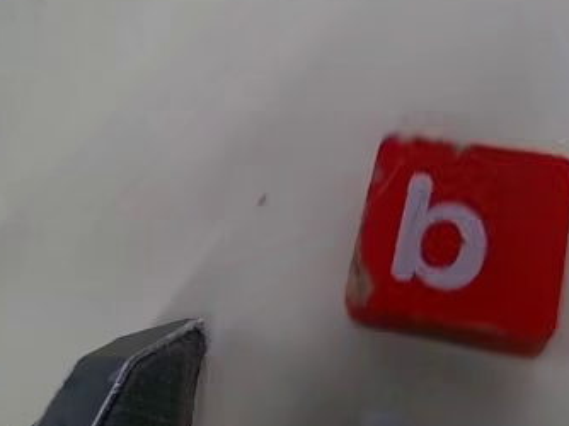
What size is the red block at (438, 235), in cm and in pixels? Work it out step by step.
Real size ≈ 3.0 cm
Opposite edges: (361, 221), (563, 259)
Size in pixels = √((563 - 361)² + (259 - 221)²) = 206 px
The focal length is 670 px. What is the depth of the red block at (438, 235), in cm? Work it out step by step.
Distance = focal length · real size / size in pixels = 670 · 3.0 / 206 = 9.8 cm
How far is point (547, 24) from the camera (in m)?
0.124
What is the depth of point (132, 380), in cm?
7.7
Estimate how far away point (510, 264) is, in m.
0.096
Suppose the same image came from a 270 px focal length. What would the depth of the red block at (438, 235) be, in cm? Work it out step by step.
Distance = focal length · real size / size in pixels = 270 · 3.0 / 206 = 3.9 cm
